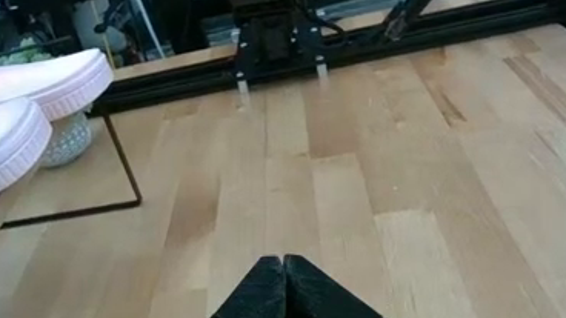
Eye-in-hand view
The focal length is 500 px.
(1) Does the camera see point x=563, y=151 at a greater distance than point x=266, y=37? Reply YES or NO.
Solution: NO
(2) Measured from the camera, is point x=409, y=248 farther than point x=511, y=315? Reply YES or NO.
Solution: YES
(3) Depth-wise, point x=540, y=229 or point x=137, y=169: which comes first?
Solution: point x=540, y=229
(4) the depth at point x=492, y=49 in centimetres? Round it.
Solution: 63
